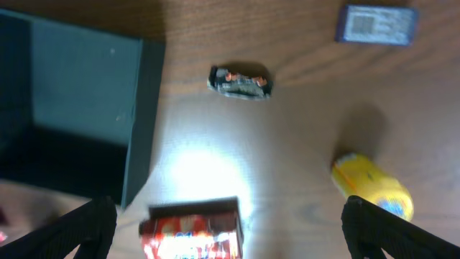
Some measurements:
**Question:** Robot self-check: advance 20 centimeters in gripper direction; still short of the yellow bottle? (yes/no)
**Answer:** no

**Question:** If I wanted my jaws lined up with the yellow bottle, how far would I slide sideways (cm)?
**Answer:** right 15

